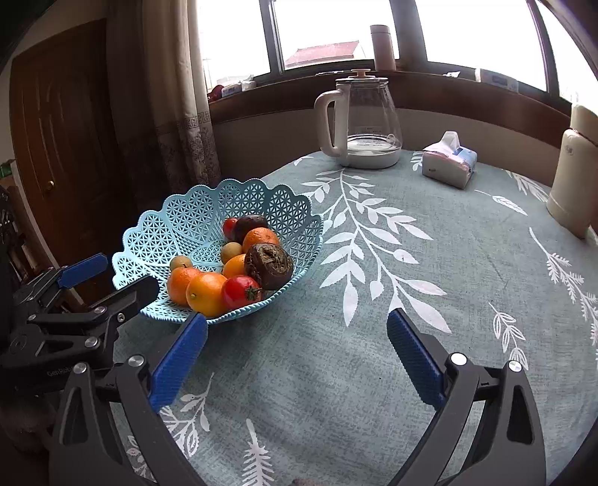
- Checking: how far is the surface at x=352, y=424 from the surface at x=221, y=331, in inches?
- 5.0 in.
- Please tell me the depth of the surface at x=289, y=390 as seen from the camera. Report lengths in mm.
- 137 mm.
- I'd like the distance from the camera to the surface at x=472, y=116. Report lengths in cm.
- 41.5 cm.
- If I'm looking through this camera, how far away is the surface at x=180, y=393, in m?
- 0.137 m.
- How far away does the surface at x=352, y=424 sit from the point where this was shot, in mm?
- 110 mm.
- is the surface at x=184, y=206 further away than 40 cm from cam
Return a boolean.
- False
